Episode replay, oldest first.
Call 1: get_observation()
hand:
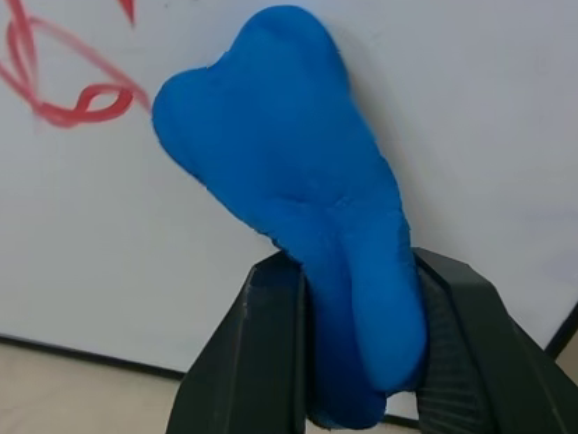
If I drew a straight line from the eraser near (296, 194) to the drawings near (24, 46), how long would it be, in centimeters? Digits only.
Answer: 8
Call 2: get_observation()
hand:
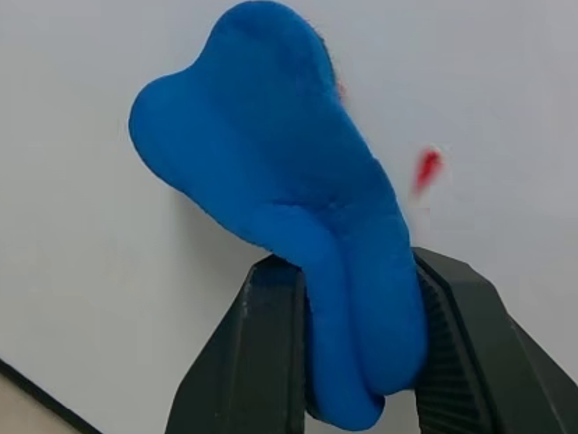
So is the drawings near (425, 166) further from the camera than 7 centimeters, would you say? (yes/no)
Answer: yes
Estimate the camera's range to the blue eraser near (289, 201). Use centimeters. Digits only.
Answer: 9
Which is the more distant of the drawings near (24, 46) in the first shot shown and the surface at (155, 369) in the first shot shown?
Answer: surface at (155, 369) in the first shot shown
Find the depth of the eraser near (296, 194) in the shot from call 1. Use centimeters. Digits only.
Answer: 9
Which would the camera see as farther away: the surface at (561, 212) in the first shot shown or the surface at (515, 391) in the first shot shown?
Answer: surface at (561, 212) in the first shot shown
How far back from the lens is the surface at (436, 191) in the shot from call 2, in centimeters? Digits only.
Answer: 11
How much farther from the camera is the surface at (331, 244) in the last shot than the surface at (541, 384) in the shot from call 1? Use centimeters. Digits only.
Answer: 2
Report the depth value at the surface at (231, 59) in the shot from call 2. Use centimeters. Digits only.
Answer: 10
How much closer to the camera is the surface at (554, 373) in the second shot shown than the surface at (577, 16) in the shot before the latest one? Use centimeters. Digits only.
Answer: 3
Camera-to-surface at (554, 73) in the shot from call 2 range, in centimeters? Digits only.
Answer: 10
